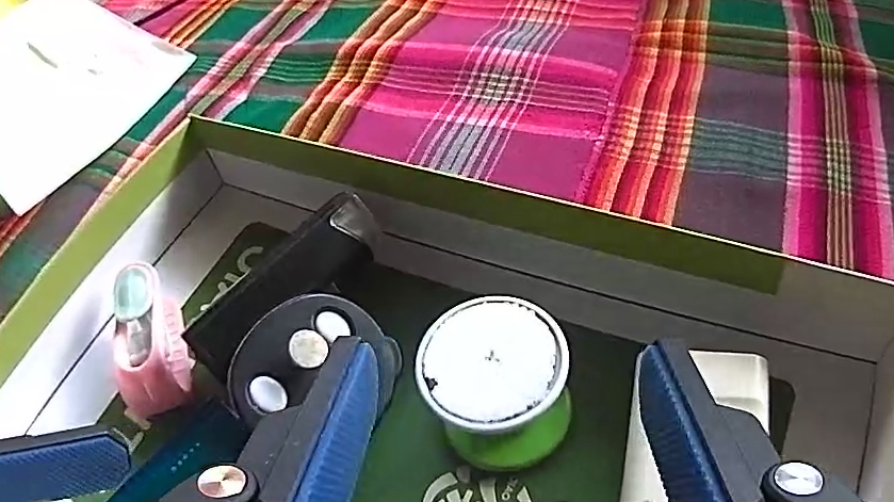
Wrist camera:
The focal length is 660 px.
To line the white block @ (743,377) up horizontally with the green white-lidded jar in the image, which way should it slide, left or right?
Left.
If someone at the camera is told to take the rightmost of the two, which do they pick, the green white-lidded jar or the white block @ (743,377)?
The white block.
